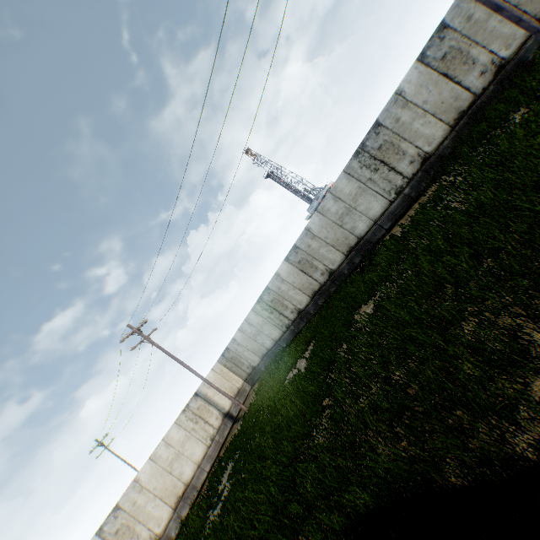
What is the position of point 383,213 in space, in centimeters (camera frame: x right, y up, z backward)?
(577, 285, -1372)

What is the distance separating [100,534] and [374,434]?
16575mm

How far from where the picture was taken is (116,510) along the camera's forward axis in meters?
14.2

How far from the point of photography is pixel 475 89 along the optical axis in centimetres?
1064

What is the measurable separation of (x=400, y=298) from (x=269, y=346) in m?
14.0

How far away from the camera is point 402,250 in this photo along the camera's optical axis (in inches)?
387

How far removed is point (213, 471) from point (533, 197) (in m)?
18.2

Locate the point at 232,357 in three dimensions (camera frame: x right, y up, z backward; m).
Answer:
(-3.11, -7.23, -22.34)

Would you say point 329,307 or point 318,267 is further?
point 318,267

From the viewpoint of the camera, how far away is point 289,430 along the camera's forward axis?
28.5 feet

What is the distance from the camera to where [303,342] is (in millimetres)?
14648

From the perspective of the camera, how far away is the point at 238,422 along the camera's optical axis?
63.4 ft

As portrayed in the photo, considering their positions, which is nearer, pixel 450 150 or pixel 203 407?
pixel 450 150

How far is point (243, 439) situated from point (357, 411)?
1097 centimetres

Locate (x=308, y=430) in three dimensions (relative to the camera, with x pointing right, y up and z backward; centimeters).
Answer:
(111, -463, -779)

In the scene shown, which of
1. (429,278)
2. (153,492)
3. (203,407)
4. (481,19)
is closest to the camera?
(429,278)

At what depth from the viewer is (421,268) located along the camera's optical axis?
24.3ft

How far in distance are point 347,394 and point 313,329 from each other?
8.31 metres

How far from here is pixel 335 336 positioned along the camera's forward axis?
1051 cm

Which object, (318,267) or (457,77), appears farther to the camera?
(318,267)

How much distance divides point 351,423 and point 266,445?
5.44 m

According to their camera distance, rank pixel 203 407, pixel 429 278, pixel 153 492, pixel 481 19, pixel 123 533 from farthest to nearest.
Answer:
pixel 203 407 > pixel 153 492 > pixel 123 533 > pixel 481 19 > pixel 429 278

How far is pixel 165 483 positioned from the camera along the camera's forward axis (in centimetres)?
1590
